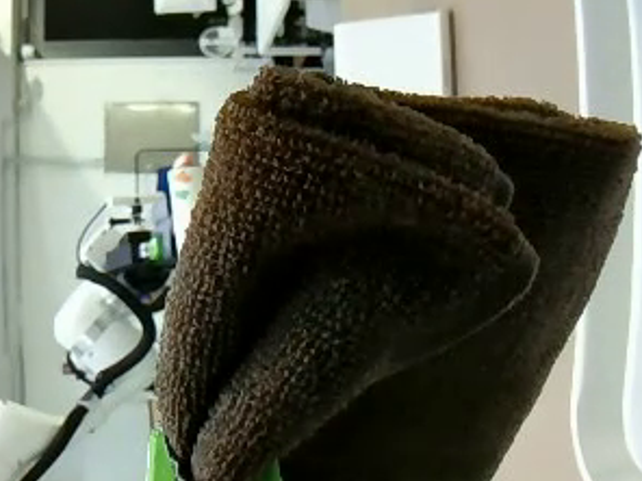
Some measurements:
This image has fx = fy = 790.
Operator: I want to know how far the point at column 68, row 53 is from the camera. I need it in m. Leave out the unit.
Robot: 5.73
Operator: Between the point at column 198, row 59 and the point at column 335, row 319, which is nearer the lens?
Robot: point at column 335, row 319
Operator: depth from camera for the point at column 9, row 159
I need it in m. Leave out the unit.
Robot: 5.39
